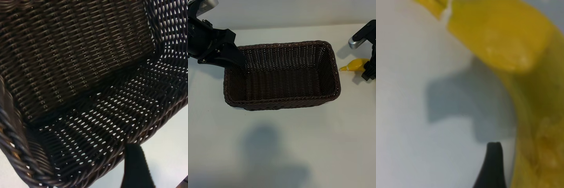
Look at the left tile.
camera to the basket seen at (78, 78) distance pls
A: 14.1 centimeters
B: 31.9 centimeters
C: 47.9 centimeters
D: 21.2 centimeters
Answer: B: 31.9 centimeters
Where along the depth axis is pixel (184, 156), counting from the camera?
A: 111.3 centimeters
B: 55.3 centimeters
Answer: B: 55.3 centimeters
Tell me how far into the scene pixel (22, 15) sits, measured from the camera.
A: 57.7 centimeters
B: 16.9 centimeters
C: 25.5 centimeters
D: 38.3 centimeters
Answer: C: 25.5 centimeters
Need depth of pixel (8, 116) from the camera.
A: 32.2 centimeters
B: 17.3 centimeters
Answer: B: 17.3 centimeters
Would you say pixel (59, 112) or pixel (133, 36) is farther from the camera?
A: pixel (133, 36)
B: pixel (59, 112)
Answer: A: pixel (133, 36)
